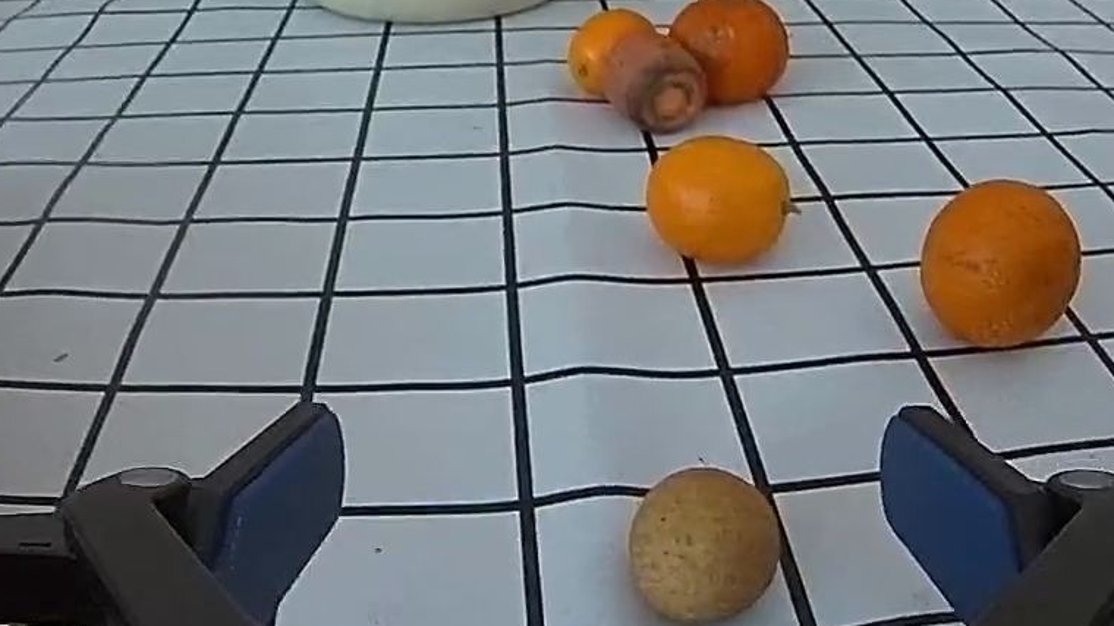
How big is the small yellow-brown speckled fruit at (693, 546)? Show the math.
Physical size ~ 2.5 cm
Edges: (629, 546), (779, 546)
Apparent size = 779 - 629 = 150 px
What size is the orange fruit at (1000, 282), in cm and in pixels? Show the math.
Physical size ~ 3.9 cm
Edges: (1000, 181), (1000, 346)
Apparent size = 346 - 181 = 165 px
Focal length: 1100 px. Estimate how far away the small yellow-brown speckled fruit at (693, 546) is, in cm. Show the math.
Depth = focal length * physical size / apparent size = 1100 * 2.5 / 150 = 18.3 cm
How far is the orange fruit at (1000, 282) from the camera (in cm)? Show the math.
Depth = focal length * physical size / apparent size = 1100 * 3.9 / 165 = 26.0 cm
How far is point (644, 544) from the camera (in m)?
0.175
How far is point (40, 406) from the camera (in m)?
0.224
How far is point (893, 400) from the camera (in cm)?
23.7
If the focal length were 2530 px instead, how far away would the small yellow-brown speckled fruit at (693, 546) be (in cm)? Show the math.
Depth = focal length * physical size / apparent size = 2530 * 2.5 / 150 = 42.2 cm
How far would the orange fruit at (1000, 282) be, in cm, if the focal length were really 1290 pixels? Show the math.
Depth = focal length * physical size / apparent size = 1290 * 3.9 / 165 = 30.5 cm
